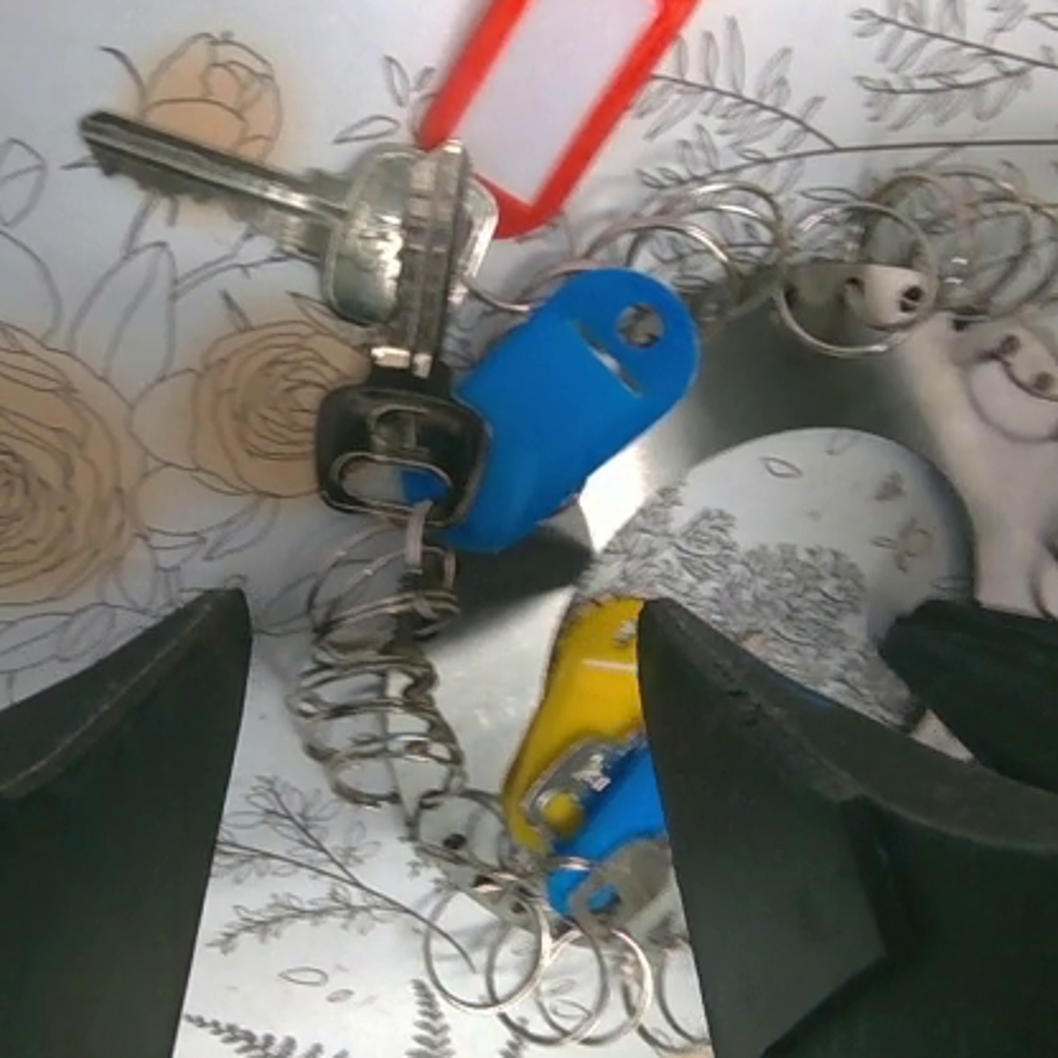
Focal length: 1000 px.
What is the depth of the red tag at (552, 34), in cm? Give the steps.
Real size ≈ 2.2 cm
Endpoints: (496, 0), (640, 86)
Size in the image = sqrt((640 - 496)^2 + (86 - 0)^2) = 168 px
Depth = focal length * real size / size in the image = 1000 * 2.2 / 168 = 13.1 cm
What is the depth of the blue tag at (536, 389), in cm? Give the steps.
Real size ≈ 2.1 cm
Endpoints: (498, 347), (602, 462)
Size in the image = sqrt((602 - 498)^2 + (462 - 347)^2) = 155 px
Depth = focal length * real size / size in the image = 1000 * 2.1 / 155 = 13.5 cm
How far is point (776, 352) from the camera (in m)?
0.16
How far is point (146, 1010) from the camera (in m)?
0.10
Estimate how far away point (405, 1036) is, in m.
0.20
